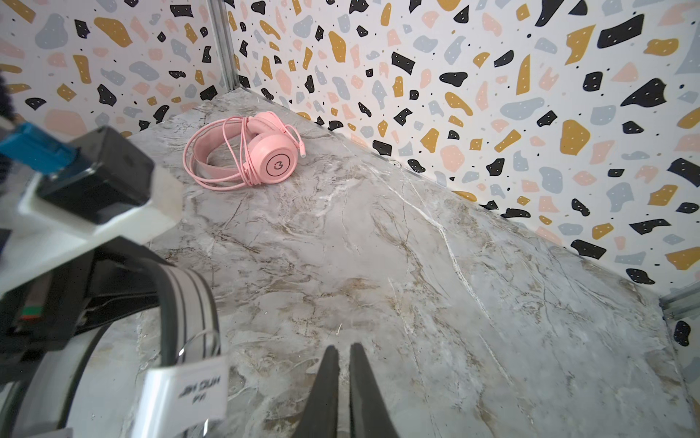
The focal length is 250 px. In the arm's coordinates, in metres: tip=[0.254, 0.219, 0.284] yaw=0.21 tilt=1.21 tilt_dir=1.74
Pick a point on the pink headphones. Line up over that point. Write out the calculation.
Pink headphones: at (268, 165)
Where the gripper would land: (317, 424)
Error right in the picture ≈ -0.120 m
Error up in the picture ≈ 0.363 m
Picture right, in the arm's axes = (cos(yaw), sin(yaw)) = (cos(0.21), sin(0.21)) = (0.978, 0.208)
Picture up, in the arm's axes = (-sin(yaw), cos(yaw)) = (-0.208, 0.978)
Move = error right × picture right + error up × picture up = -0.120 × (0.978, 0.208) + 0.363 × (-0.208, 0.978) = (-0.193, 0.330) m
Target = tip + move = (0.254, 0.219) + (-0.193, 0.330) = (0.061, 0.549) m
Distance to move = √((-0.193)² + 0.330²) = 0.382 m
Lined up to begin with (within 0.02 m)? 0.382 ≥ 0.02, so no
